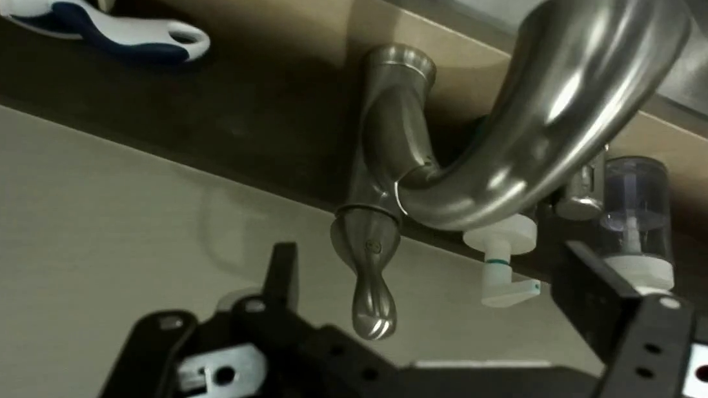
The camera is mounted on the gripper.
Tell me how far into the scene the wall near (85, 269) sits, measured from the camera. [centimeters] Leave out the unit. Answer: 37.7
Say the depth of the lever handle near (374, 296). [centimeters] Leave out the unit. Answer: 31.3
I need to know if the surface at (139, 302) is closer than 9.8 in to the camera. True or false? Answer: False
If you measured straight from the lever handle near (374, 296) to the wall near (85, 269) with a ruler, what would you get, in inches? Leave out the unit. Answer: 9.5
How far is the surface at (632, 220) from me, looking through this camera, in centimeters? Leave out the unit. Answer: 43.9
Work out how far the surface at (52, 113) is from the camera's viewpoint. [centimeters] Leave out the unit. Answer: 39.5
